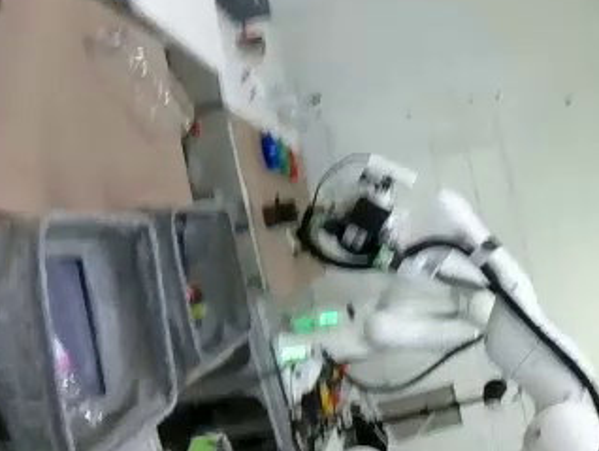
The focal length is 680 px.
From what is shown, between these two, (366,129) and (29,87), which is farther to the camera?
(366,129)

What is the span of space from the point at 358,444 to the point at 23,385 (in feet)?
8.027

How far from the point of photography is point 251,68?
2.435 metres

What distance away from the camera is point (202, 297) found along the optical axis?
3.717 feet

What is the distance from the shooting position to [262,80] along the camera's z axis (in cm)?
262.0

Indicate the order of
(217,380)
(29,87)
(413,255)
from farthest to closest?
(217,380), (413,255), (29,87)

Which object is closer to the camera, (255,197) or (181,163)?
(181,163)

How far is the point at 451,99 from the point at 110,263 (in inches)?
124.39

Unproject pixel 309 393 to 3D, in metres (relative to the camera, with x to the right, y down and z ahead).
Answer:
(0.028, 0.573, 2.296)

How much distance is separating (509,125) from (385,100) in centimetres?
70.4

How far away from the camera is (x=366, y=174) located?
101.6cm

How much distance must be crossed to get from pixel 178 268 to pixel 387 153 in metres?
3.005

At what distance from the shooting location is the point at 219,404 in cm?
237.0

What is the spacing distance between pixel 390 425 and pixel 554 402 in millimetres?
2196

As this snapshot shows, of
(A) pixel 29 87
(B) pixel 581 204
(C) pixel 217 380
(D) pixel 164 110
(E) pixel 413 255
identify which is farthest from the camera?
(B) pixel 581 204

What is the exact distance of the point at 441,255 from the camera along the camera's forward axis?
1.085 metres

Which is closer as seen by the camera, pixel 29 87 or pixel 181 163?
pixel 29 87

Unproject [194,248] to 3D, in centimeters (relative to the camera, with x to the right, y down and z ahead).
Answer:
(-17.5, 3.7, 113.2)

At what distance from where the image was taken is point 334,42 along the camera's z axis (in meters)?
3.762

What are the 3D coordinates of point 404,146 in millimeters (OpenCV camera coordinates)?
(574, -442, 3743)

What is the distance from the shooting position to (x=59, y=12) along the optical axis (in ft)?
2.757

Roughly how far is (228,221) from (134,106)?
24.8cm

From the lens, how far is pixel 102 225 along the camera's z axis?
0.676m
